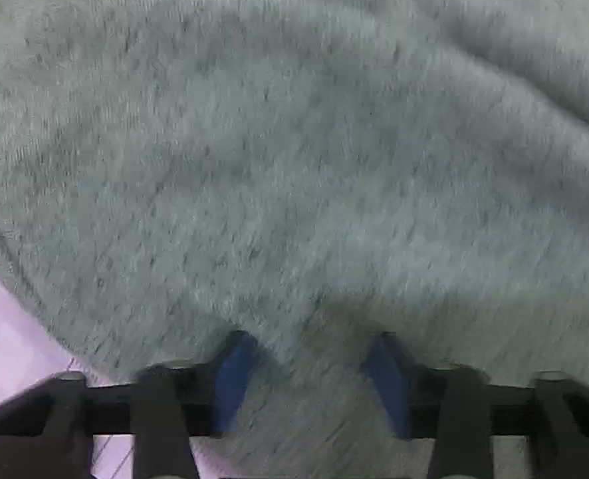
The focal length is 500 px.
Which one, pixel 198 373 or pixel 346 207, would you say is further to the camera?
pixel 346 207

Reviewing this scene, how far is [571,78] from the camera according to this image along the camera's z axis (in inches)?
5.88

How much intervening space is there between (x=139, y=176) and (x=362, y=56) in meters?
0.077

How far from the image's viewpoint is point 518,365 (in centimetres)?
14.0

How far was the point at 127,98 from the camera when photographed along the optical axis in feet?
0.476

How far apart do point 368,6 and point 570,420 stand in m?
0.138

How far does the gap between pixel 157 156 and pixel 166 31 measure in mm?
42

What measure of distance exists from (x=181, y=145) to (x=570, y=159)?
0.397 ft

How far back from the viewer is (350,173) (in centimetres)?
14.7

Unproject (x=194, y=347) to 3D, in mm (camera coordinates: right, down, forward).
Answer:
(-29, 31, 139)

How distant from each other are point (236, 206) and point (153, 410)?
2.90 inches

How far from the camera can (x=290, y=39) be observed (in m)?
0.148

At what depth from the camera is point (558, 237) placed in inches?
5.70

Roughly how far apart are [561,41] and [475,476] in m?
0.156

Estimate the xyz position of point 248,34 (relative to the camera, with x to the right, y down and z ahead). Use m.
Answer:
(-0.015, -0.064, 0.148)

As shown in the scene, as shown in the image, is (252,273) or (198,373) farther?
(252,273)

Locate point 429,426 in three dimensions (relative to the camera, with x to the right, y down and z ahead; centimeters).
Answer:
(2.6, 3.6, 9.0)

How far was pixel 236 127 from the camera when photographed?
146mm

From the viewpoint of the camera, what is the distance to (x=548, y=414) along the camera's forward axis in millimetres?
75

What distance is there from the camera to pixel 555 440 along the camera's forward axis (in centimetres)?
6.7

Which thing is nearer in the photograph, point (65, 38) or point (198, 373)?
point (198, 373)
